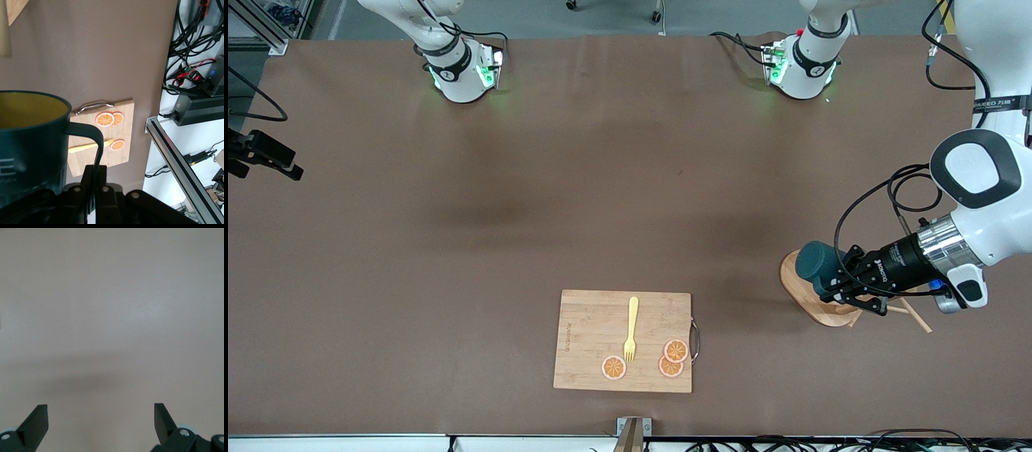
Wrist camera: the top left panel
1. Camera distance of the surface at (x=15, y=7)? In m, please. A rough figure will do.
0.30
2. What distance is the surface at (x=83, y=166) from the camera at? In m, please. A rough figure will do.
0.69
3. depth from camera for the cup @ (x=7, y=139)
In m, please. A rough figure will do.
0.09
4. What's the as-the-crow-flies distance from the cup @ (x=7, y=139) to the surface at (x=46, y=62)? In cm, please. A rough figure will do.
35
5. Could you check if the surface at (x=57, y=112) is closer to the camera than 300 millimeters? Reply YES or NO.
YES.
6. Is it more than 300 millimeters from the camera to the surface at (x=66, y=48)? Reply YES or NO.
YES.
